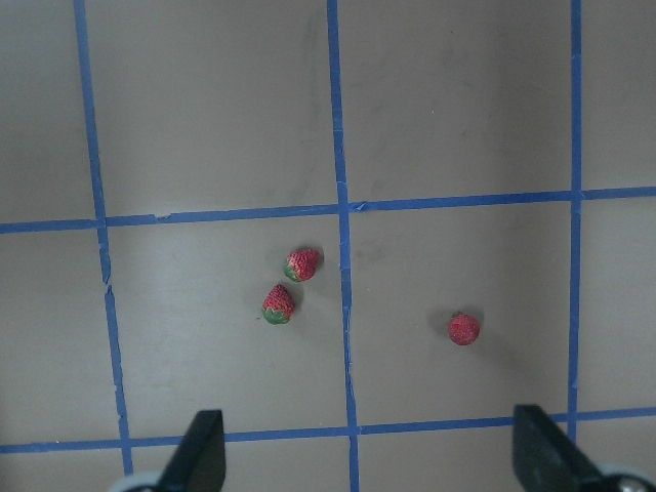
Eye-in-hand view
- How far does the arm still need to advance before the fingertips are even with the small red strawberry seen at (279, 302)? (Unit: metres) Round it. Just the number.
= 0.30
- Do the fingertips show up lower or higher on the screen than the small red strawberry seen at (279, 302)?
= lower
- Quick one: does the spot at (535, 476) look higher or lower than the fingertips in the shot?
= lower
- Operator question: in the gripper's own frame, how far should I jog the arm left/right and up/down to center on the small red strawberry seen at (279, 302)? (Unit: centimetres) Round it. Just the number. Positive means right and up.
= -6, -3
